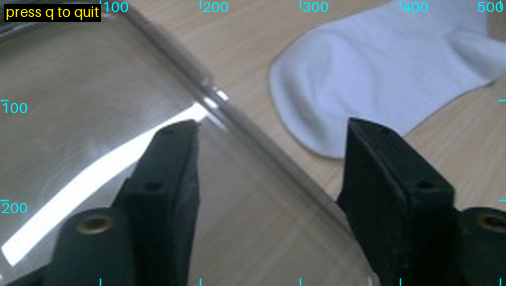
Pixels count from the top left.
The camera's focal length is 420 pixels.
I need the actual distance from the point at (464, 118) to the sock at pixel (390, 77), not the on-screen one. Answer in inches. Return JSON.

{"estimate_in": 2.1}

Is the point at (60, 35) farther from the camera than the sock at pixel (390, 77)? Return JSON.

{"estimate": false}

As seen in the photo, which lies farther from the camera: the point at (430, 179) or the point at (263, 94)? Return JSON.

{"estimate": "point at (263, 94)"}

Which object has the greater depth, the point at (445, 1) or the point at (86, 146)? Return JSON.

{"estimate": "point at (445, 1)"}

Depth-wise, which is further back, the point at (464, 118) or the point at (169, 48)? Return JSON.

{"estimate": "point at (464, 118)"}

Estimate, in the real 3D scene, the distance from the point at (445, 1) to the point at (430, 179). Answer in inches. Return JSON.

{"estimate_in": 11.6}

